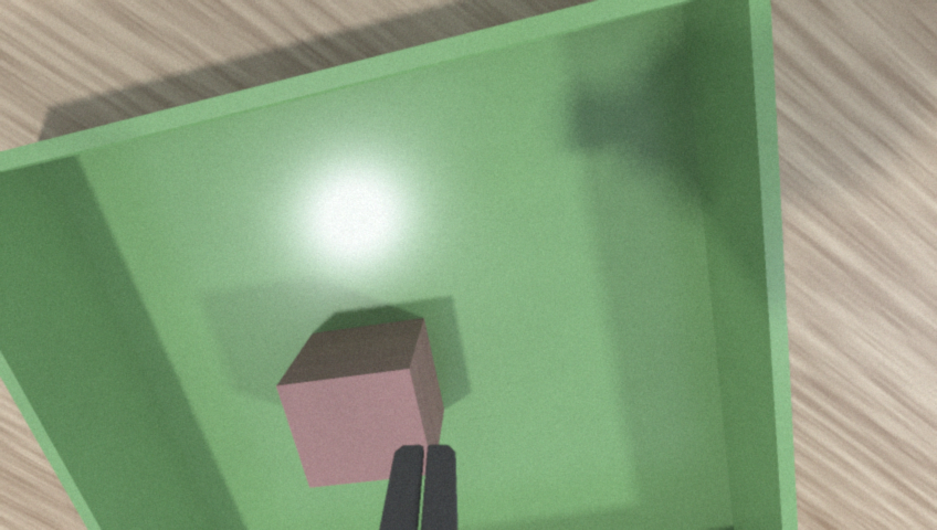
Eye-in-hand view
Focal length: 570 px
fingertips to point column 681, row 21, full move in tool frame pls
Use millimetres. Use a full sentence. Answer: From the current fingertip position, point column 681, row 21 is reached by moving 87 mm right, 59 mm up and 148 mm forward.
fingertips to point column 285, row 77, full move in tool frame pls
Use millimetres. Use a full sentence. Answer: From the current fingertip position, point column 285, row 77 is reached by moving 64 mm left, 38 mm up and 155 mm forward.
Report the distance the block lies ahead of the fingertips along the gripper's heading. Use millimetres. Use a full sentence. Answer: The fingertips would draw level with the block after a forward move of 84 mm.
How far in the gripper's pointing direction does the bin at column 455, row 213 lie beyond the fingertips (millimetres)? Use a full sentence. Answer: The forward distance from the fingertips along the tool axis to the bin is 138 mm.
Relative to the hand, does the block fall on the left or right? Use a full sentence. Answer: To reach the block, the hand has to go left.
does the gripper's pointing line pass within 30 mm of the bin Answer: Yes.
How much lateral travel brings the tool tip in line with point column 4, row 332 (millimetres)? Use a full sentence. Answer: The TCP must translate sideways to align with point column 4, row 332, by 160 mm left.
